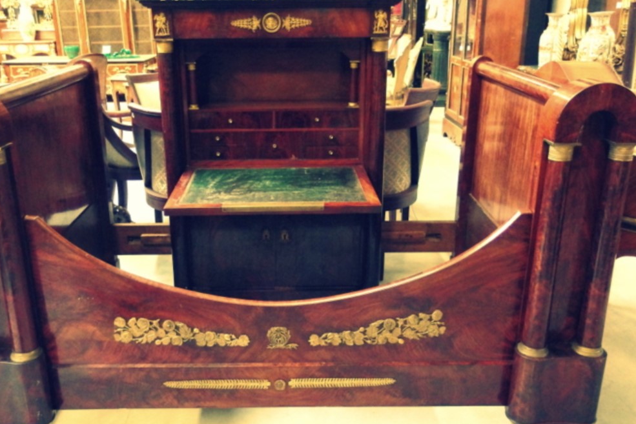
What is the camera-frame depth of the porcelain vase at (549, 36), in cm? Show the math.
Edges: (550, 12), (546, 63)
Real size across the line of sight ≈ 33.4 cm
Size in pixels = sqrt((550 - 546)^2 + (63 - 12)^2) = 51 px
Focal length ≈ 610 px
Depth = focal length * real size / size in pixels = 610 * 33.4 / 51 = 399.5 cm
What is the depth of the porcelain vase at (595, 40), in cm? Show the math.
Edges: (603, 11), (592, 61)
Real size across the line of sight ≈ 27.1 cm
Size in pixels = sqrt((603 - 592)^2 + (61 - 11)^2) = 51 px
Depth = focal length * real size / size in pixels = 610 * 27.1 / 51 = 324.1 cm
